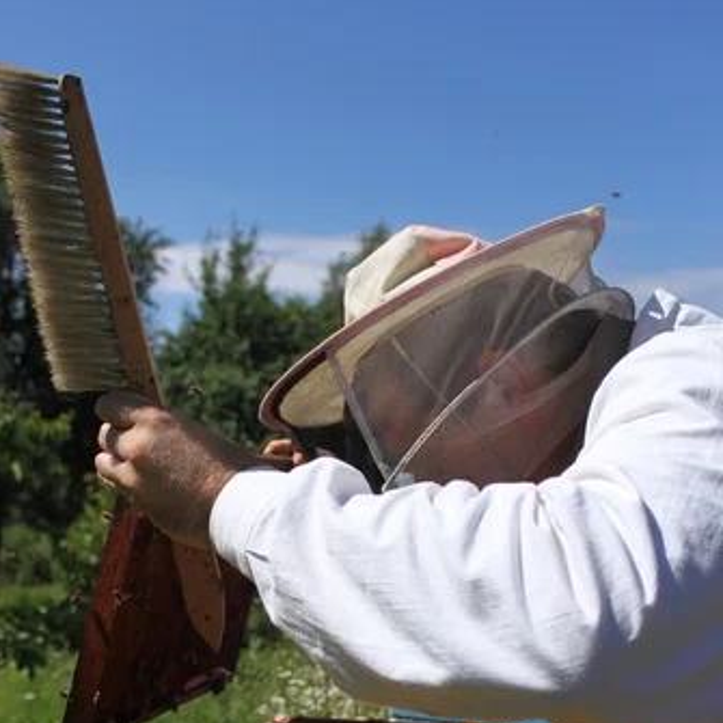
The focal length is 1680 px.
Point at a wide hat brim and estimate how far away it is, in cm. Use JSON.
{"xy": [428, 294], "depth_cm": 121.2}
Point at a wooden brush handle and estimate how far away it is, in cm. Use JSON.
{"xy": [134, 339], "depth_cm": 119.9}
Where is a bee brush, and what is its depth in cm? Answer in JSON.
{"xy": [83, 268], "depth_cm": 120.1}
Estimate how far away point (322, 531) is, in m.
1.016
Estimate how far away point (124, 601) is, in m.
1.353
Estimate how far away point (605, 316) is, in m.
1.225
